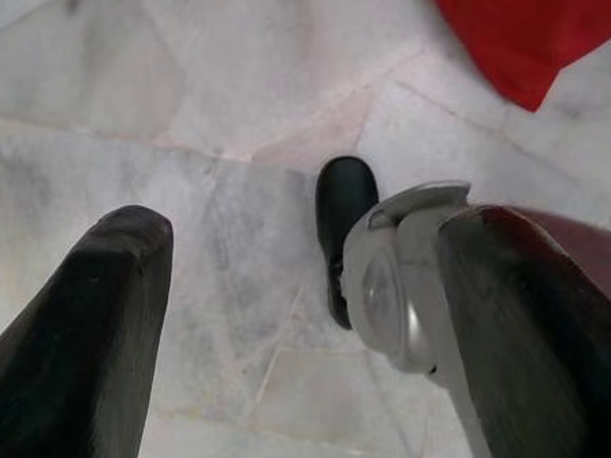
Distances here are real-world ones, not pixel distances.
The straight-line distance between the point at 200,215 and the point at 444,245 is 55.0 cm.
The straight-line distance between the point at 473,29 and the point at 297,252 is 30.1 cm.
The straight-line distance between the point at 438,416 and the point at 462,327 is 61.6 cm.
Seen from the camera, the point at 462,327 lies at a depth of 9.6 cm.
